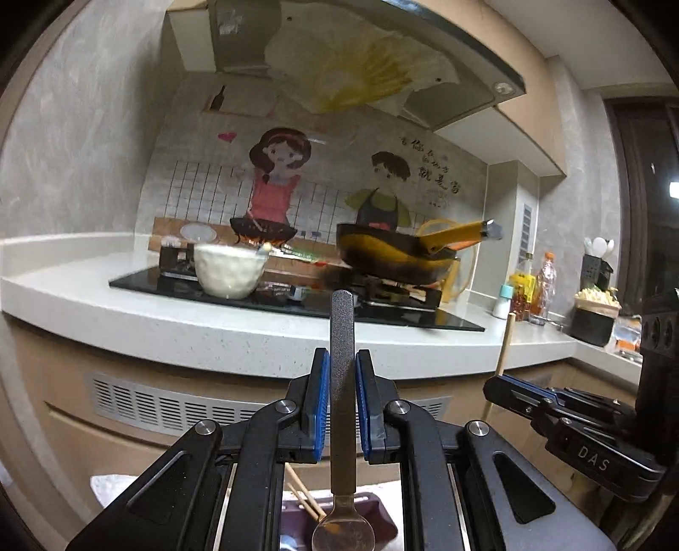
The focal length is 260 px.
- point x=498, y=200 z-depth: 37.9 inches.
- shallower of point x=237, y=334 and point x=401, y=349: Point x=237, y=334.
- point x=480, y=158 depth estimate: 38.4 inches.
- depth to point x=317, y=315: 14.0 inches.
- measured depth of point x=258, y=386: 11.4 inches.
